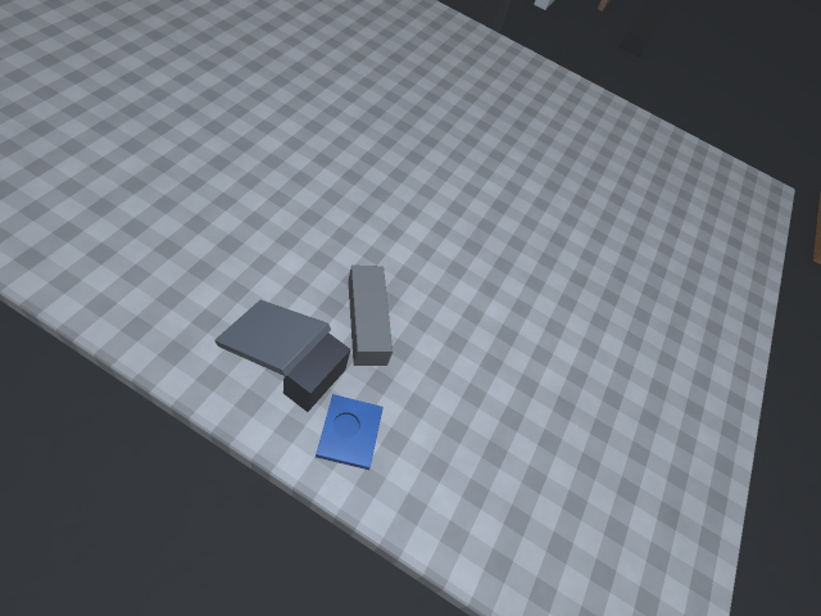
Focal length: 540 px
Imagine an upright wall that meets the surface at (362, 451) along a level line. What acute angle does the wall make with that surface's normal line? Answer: approximately 0 degrees
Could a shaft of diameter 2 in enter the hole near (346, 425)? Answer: no
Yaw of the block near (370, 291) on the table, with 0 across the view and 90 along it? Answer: approximately 83 degrees
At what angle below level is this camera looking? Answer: approximately 55 degrees
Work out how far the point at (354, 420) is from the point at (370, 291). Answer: approximately 6 in
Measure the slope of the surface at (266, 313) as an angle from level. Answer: approximately 29 degrees
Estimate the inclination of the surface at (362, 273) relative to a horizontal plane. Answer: approximately 0 degrees
